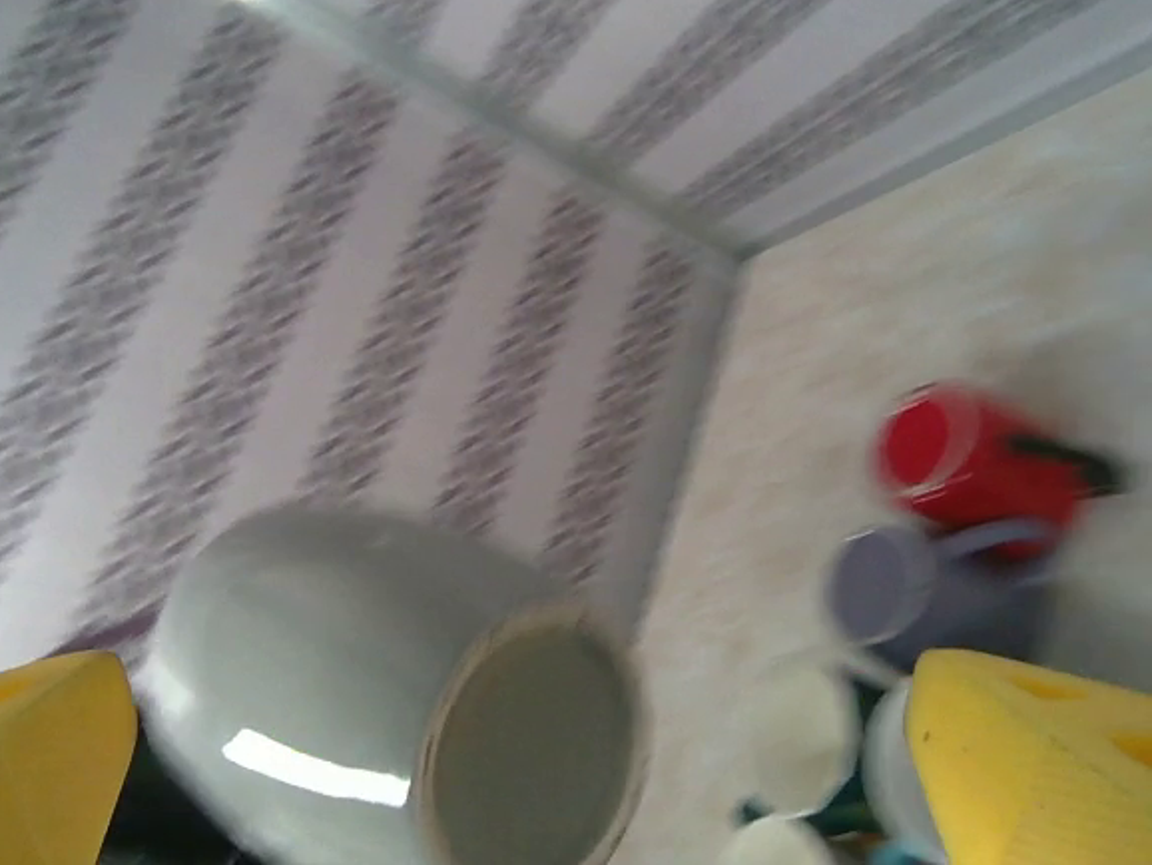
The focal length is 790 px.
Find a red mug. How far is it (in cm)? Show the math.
Position in the image: (963, 461)
Opposite edges: (964, 527), (1025, 414)
Apparent size = sqrt((1025 - 964)^2 + (527 - 414)^2) = 128 px
True size ≈ 7.1 cm
Depth = focal length * true size / apparent size = 790 * 7.1 / 128 = 43.8 cm
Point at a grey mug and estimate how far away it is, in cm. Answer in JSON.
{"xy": [909, 594], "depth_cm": 41.9}
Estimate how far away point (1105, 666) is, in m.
0.398
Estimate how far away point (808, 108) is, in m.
0.731
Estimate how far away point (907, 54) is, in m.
0.637
